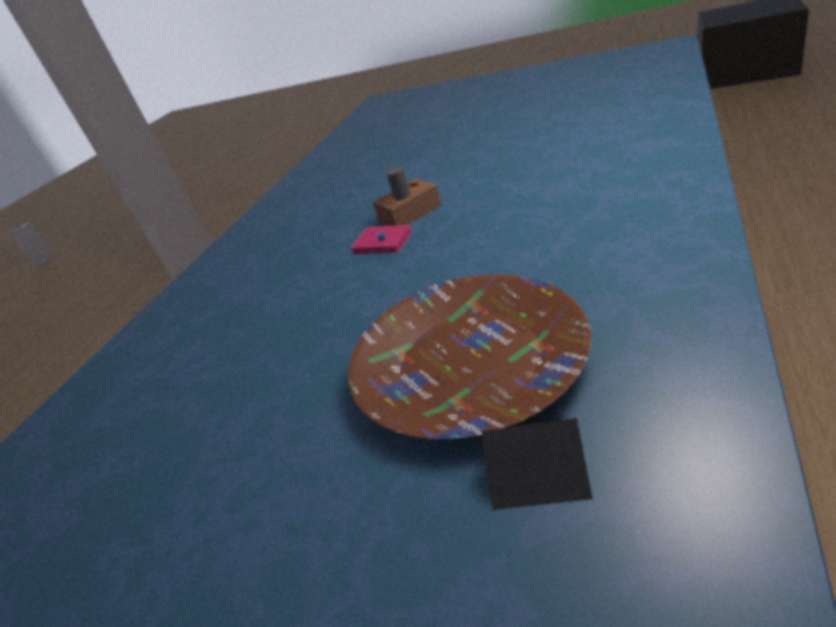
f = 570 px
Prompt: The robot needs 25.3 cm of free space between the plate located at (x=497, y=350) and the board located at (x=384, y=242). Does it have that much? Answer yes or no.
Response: No.

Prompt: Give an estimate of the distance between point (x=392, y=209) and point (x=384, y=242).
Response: About 5.8 cm.

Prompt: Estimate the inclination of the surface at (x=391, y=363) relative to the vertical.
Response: About 69°.

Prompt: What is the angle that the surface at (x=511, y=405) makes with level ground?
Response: About 22°.

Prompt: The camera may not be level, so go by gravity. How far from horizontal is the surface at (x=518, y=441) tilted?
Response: About 35°.

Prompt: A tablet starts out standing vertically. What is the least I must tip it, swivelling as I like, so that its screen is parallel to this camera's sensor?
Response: About 34°.

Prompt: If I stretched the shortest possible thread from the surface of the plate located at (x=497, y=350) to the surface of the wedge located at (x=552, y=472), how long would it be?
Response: About 0.8 cm.

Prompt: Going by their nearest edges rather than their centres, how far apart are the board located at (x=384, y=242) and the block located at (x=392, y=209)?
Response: About 0.7 cm.

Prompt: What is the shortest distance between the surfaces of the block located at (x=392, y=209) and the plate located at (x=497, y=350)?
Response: About 20.8 cm.

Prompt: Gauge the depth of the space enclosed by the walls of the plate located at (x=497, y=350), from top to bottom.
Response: About 1.9 cm.

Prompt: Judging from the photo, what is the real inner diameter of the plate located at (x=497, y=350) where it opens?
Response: About 22.9 cm.

